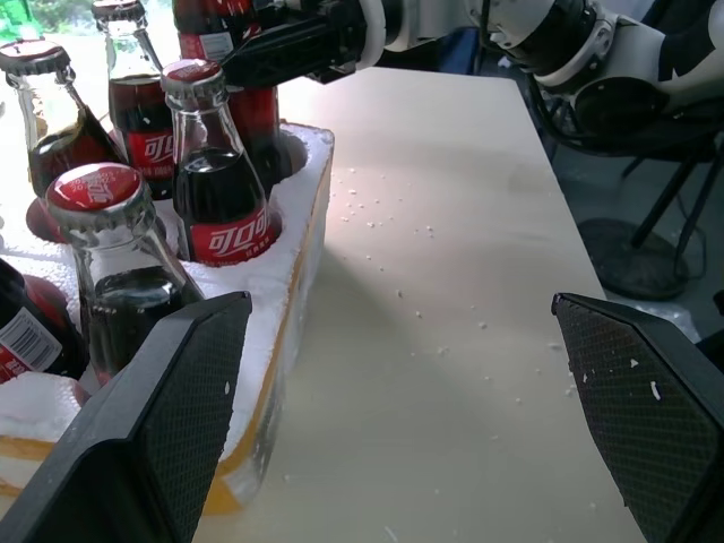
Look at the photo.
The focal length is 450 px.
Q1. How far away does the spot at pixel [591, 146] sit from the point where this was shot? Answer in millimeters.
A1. 388 millimeters

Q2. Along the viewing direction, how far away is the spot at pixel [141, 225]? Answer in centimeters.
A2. 13.8 centimeters

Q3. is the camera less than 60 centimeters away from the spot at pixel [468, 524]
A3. yes

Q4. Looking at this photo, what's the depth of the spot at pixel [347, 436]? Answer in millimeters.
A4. 264 millimeters

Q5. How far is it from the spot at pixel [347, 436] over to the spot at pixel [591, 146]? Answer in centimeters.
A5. 31.9 centimeters

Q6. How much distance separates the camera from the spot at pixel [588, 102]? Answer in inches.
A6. 13.7 inches

